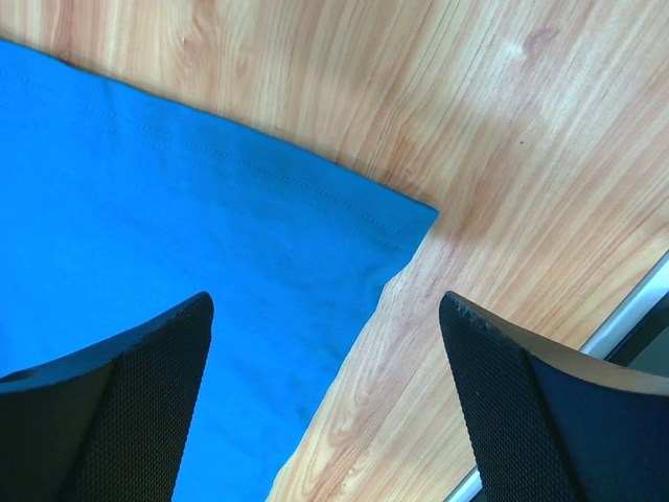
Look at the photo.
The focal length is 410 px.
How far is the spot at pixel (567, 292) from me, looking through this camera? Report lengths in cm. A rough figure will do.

about 17 centimeters

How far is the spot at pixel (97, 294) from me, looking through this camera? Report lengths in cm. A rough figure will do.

about 22 centimeters

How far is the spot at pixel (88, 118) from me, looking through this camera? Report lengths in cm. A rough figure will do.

about 18 centimeters

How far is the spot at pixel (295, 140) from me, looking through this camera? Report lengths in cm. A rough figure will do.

about 17 centimeters

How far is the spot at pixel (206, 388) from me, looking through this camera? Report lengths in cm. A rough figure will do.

about 24 centimeters

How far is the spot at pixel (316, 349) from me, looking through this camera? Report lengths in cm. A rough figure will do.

about 21 centimeters

